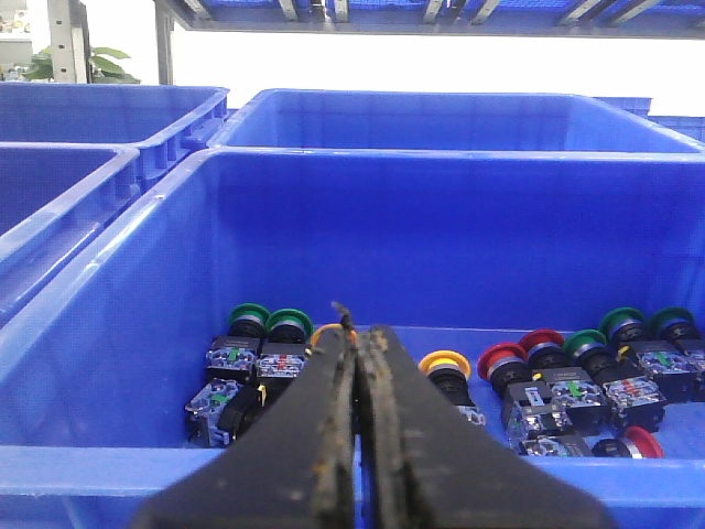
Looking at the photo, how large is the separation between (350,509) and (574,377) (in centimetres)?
33.0

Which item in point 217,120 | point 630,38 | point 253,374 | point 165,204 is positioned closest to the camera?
point 165,204

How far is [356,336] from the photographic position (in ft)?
0.363

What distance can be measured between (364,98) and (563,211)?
1.085 ft

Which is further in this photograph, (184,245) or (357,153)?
(357,153)

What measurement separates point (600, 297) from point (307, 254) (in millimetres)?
256

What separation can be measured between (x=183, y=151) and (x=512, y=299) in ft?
1.104

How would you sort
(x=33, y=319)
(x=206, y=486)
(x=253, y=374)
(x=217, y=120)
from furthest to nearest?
(x=217, y=120)
(x=253, y=374)
(x=33, y=319)
(x=206, y=486)

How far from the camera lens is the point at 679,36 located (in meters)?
1.579

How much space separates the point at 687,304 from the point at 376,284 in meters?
0.267

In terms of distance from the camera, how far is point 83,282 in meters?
0.233

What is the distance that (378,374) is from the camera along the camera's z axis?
0.091 meters

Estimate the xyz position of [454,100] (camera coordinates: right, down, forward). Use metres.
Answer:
(0.127, -0.177, 0.684)

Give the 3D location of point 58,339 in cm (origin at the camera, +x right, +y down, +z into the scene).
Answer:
(-11.3, 3.8, 21.1)

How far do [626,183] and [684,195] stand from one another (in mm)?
50

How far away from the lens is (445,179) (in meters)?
0.429

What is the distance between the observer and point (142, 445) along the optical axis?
0.945 ft

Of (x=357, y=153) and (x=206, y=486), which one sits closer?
(x=206, y=486)

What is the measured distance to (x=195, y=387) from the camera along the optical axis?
1.236 feet

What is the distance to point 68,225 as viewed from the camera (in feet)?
1.038

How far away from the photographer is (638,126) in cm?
56.1

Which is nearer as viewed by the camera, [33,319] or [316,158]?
[33,319]

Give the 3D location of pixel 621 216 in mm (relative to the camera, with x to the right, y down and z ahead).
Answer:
(218, -21, 444)
